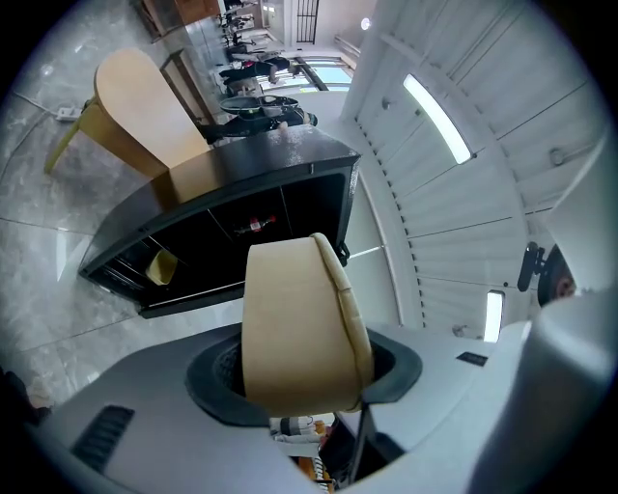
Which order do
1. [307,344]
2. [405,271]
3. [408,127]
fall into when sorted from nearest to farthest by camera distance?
1. [307,344]
2. [408,127]
3. [405,271]

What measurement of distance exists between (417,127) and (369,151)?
107.6 cm

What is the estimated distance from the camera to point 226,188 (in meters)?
0.228

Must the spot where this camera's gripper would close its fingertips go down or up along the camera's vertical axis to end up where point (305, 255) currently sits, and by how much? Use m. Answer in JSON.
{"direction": "up", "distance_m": 0.047}

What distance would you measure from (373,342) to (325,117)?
3.383 m

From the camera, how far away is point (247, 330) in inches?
3.17

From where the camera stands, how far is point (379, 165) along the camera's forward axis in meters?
2.220

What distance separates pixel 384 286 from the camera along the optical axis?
2315 mm

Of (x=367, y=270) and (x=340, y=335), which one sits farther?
(x=367, y=270)

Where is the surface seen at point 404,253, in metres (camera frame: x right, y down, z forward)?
(1.600, 0.105, 2.180)

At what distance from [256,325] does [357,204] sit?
8.386 feet

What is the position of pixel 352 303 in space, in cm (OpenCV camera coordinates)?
(2.7, 3.5, 8.4)

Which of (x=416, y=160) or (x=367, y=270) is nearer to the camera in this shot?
(x=416, y=160)

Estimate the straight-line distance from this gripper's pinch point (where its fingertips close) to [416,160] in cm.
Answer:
229.4

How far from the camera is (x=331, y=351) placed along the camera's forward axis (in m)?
0.069

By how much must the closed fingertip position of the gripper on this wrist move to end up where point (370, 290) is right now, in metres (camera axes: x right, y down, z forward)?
(1.050, 0.697, 2.211)

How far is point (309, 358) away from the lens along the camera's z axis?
2.66 inches

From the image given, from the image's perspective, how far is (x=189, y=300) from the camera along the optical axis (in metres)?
0.436

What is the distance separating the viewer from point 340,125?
226.8 cm

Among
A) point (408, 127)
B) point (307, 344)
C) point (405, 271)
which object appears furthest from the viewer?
point (405, 271)

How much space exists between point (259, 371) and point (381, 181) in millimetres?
2790

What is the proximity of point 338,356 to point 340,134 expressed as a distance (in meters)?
3.119

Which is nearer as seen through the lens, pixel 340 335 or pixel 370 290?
pixel 340 335

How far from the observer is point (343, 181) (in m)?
0.278

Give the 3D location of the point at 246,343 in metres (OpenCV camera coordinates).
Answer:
(-0.038, 0.060, 0.077)

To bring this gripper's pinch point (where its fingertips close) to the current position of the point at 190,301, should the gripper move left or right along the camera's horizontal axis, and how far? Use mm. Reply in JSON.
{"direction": "left", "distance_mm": 442}

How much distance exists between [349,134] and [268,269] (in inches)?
123.04
